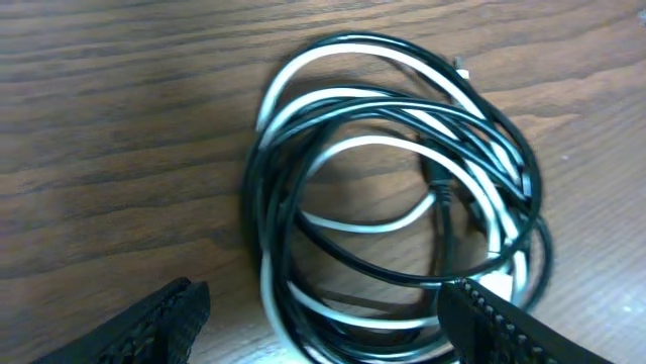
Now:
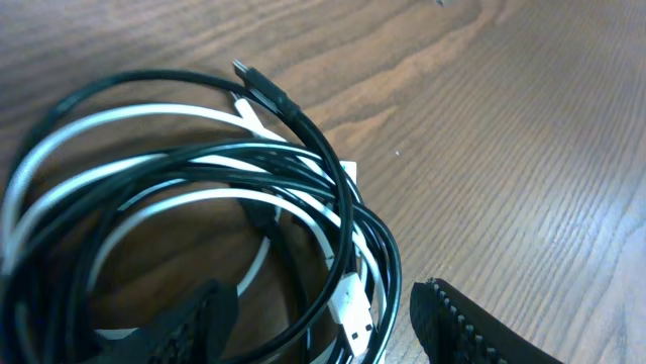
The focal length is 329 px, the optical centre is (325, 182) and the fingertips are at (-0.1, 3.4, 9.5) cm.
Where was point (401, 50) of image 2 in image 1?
[596, 62]
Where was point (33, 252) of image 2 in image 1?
[287, 137]
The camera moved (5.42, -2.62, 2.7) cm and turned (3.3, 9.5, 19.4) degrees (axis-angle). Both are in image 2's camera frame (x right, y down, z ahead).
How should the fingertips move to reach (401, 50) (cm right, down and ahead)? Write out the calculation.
Match in image 1: (596, 62)
Lens distortion: small
Without the rotation = (596, 62) rotated by (-3.3, -9.5, -19.4) degrees = (467, 29)
Disparity in x = 467 - 401 = 66 px
Pixels from centre = 467 - 325 = 142 px
Depth = (focal length * move right - pixels from centre * move ahead) / disparity = (329 * 5.42 - 142 * 2.7) / 66 = (1783.18 - 383.4) / 66 = 1399.78 / 66 = 21.2 cm
Right of the camera = (x - centre x) * depth / focal length = (401 - 325) * 21.2 / 329 = 4.9 cm
Down from the camera = (y - centre y) * depth / focal length = (50 - 182) * 21.2 / 329 = -8.5 cm
From the fingertips = (right, down, depth) - fingertips = (4.9, -8.5, 21.2) - (-0.1, 3.4, 9.5) = (5.0, -11.9, 11.7) cm
Between the fingers? no
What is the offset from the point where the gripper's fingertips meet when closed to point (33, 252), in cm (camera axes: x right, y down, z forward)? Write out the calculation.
Match in image 1: (287, 137)
Lens distortion: small
Without the rotation = (287, 137) rotated by (-3.3, -9.5, -19.4) degrees = (221, 180)
Disparity in x = 221 - 33 = 188 px
Pixels from centre = 221 - 325 = -104 px
Depth = (focal length * move right - pixels from centre * move ahead) / disparity = (329 * 5.42 - (-104) * 2.7) / 188 = (1783.18 - (-280.8)) / 188 = 2063.98 / 188 = 11.0 cm
Right of the camera = (x - centre x) * depth / focal length = (33 - 325) * 11.0 / 329 = -9.8 cm
Down from the camera = (y - centre y) * depth / focal length = (252 - 182) * 11.0 / 329 = 2.3 cm
From the fingertips = (right, down, depth) - fingertips = (-9.8, 2.3, 11.0) - (-0.1, 3.4, 9.5) = (-9.7, -1.1, 1.5) cm
Between the fingers? no
